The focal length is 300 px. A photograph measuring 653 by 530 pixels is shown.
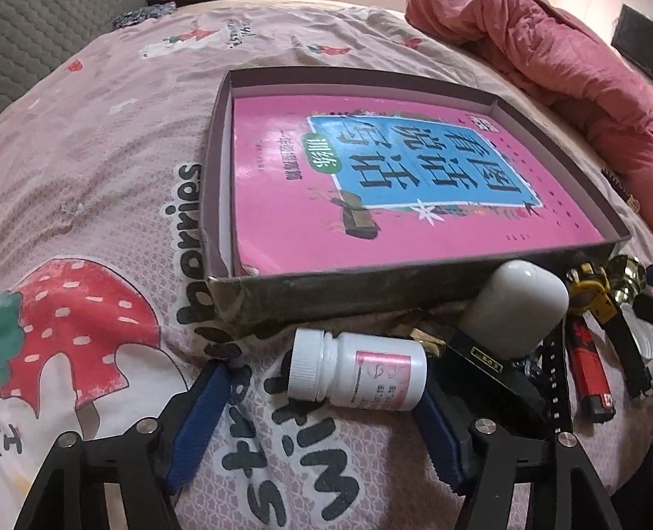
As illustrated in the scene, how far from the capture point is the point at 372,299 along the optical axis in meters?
0.115

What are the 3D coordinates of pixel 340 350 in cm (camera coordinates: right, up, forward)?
(0.5, -2.8, 9.7)

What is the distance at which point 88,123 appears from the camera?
198mm

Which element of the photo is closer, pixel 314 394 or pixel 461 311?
pixel 314 394

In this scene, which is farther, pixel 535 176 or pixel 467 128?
pixel 467 128

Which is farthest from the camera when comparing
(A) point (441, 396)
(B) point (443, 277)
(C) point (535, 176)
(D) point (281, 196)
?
(C) point (535, 176)

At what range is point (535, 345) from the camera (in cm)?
11.6

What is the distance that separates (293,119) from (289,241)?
0.132 metres

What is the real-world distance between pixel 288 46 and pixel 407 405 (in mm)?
477

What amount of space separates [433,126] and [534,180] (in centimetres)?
10.5

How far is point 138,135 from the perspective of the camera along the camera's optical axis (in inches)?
7.36

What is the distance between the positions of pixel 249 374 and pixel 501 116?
0.368m

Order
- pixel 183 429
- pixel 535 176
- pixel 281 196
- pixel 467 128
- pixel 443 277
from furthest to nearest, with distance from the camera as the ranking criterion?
pixel 467 128 > pixel 535 176 > pixel 281 196 > pixel 443 277 > pixel 183 429

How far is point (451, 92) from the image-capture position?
27.4 centimetres

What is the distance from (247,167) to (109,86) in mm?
297

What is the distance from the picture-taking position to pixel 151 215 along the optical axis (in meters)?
0.146

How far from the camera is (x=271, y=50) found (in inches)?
13.58

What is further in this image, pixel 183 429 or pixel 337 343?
pixel 337 343

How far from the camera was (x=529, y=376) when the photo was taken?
0.367 ft

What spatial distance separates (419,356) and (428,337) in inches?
0.85

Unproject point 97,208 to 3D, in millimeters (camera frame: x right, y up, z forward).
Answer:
(-139, 37, 143)

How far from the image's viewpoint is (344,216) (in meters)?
0.153

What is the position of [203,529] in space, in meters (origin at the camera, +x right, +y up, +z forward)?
(-0.040, -0.085, 0.063)
